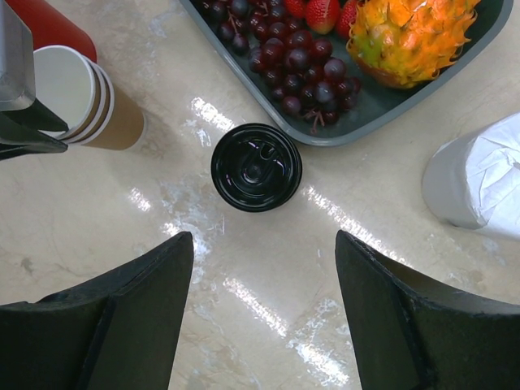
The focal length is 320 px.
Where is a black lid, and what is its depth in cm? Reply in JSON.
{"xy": [257, 160], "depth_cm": 33.9}
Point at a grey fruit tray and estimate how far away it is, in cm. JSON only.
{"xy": [382, 105], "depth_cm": 35.3}
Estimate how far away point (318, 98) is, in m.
0.31
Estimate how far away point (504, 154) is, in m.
0.23
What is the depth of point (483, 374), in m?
0.05
